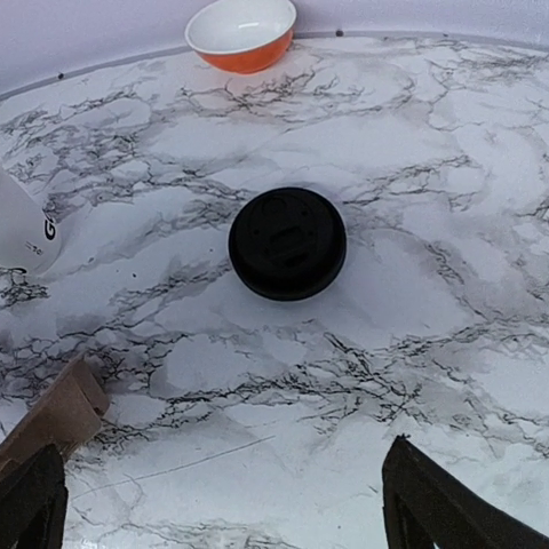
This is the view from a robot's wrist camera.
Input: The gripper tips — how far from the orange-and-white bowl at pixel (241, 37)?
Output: 428 millimeters
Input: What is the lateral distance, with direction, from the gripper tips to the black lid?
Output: Right: 48 millimeters
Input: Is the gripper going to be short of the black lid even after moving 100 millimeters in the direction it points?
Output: Yes
